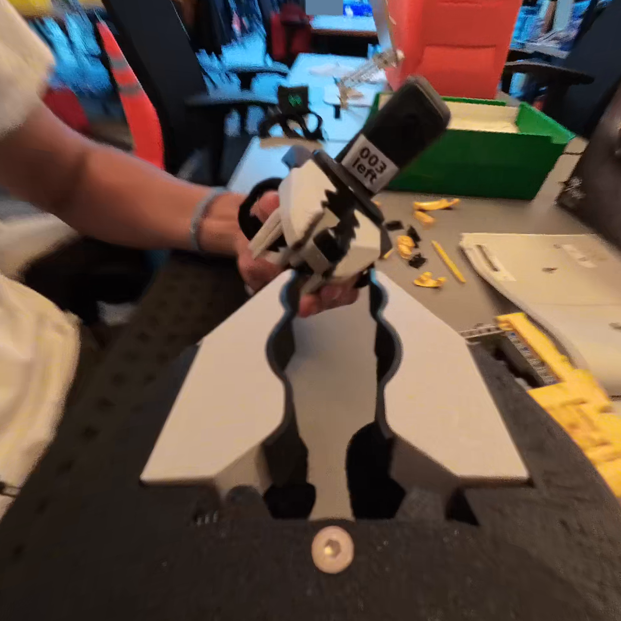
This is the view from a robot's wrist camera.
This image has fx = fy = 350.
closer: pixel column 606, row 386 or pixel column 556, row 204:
pixel column 606, row 386
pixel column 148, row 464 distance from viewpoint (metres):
0.07
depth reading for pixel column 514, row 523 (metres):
0.05
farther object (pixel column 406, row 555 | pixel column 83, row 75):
pixel column 83, row 75
